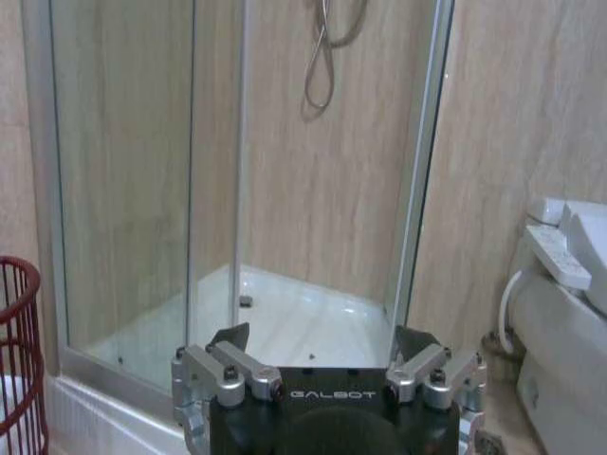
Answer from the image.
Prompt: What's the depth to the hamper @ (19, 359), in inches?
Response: 23.3 in

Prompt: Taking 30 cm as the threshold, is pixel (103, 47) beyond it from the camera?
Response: yes

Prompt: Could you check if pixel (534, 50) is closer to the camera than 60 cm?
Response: no

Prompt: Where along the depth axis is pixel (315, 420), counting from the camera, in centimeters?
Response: 11.3 cm

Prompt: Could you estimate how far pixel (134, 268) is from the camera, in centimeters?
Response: 70.4 cm

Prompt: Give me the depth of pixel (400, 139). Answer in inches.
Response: 49.7 in

